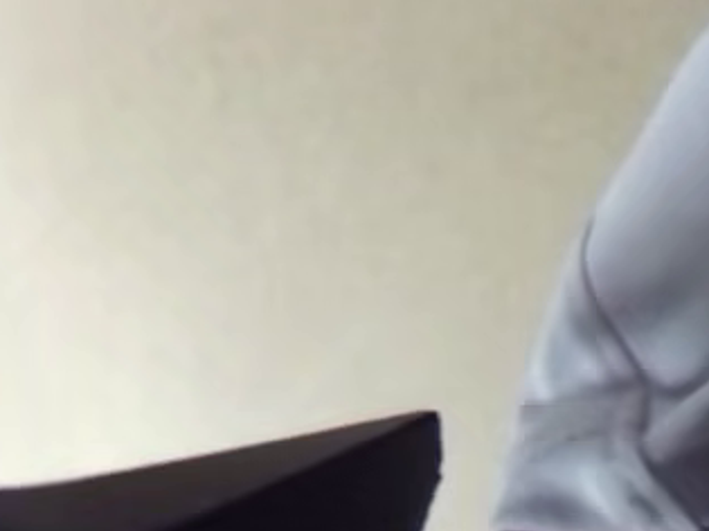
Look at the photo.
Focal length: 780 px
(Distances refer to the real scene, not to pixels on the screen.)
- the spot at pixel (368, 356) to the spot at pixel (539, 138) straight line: 76 mm.
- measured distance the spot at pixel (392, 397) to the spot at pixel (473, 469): 28 mm.
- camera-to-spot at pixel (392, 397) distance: 194 mm.
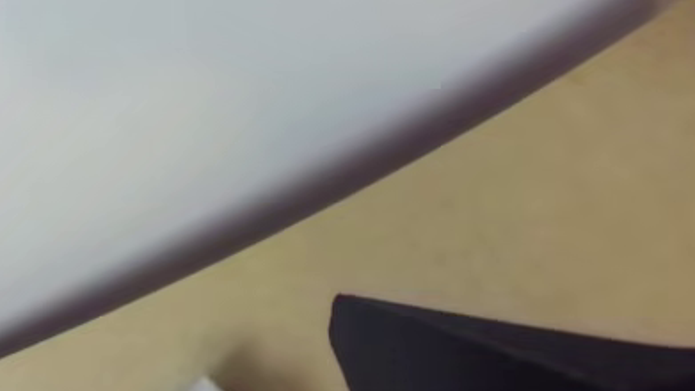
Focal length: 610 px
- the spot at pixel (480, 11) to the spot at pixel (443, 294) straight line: 135 mm.
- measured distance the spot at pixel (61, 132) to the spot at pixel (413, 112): 173 mm.
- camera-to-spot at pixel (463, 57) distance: 305 mm.
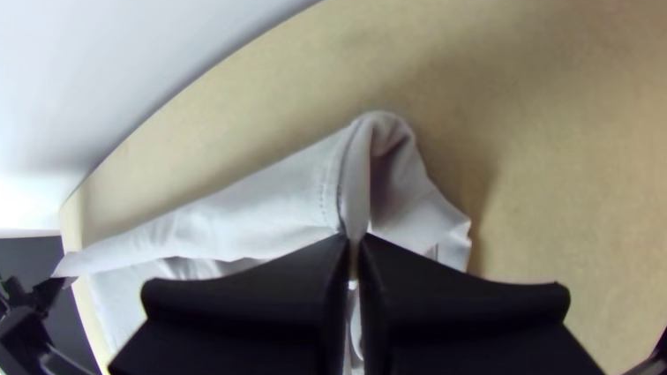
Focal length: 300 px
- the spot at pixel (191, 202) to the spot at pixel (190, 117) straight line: 69 mm.
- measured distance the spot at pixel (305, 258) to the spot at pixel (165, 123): 236 mm.
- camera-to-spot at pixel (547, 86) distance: 110 mm.
